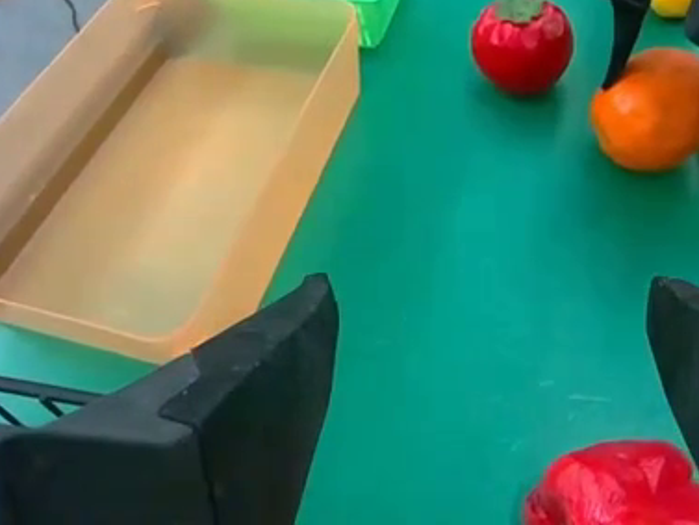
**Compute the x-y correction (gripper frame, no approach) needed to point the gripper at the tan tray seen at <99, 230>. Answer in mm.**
To line the gripper up with the tan tray seen at <99, 230> in its own frame, it should move 233 millimetres to the left and 98 millimetres down.

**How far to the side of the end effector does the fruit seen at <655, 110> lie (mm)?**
It comes to 113 millimetres to the right.

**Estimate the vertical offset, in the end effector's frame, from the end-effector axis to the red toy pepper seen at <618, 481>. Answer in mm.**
The TCP, moving up or down in the gripper frame to center on the red toy pepper seen at <618, 481>, needs to go 129 millimetres down.

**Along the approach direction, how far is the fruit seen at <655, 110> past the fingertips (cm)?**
Looks like 24.9 centimetres.

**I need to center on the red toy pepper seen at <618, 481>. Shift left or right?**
For the red toy pepper seen at <618, 481>, it's right.

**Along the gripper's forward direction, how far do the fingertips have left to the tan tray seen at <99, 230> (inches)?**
Something like 10.2 inches.

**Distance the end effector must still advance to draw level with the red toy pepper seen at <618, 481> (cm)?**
8.5 centimetres more.

